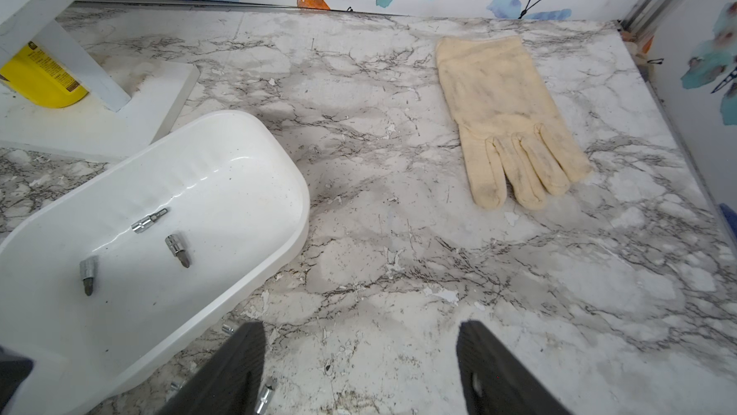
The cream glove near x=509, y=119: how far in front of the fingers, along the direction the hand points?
Estimated 273 mm.
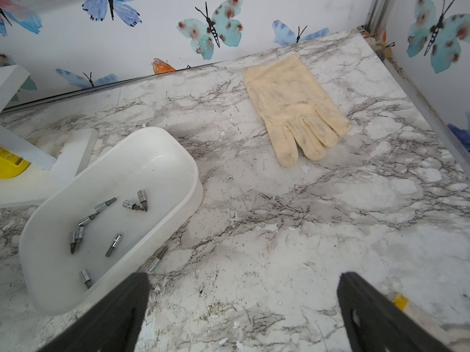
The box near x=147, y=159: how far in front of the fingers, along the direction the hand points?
Estimated 283 mm.
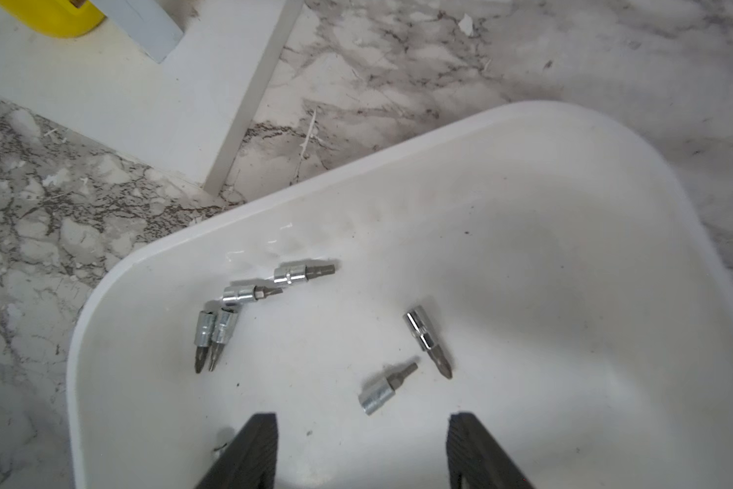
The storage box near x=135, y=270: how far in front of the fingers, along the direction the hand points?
Estimated 61 mm.
